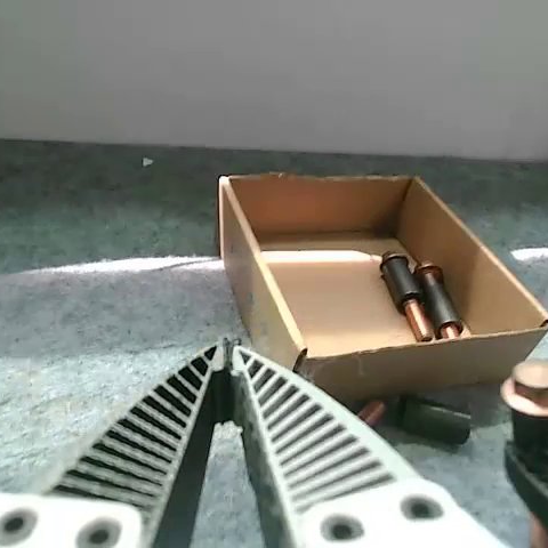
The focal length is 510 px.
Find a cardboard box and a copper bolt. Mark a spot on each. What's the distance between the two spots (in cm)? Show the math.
Cardboard box: pixel (304, 240), depth: about 38.2 cm
Copper bolt: pixel (421, 328), depth: about 31.6 cm
Difference in the image plane: about 8.8 cm
Depth difference = 38.2 - 31.6 = 6.6 cm
Straight-line distance = sqrt(difference in the image plane^2 + depth difference^2) = sqrt(8.8^2 + 6.6^2) = 11.0 cm
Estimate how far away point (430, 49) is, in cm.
46.4
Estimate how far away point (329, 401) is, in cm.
10.4
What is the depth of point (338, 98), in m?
0.473
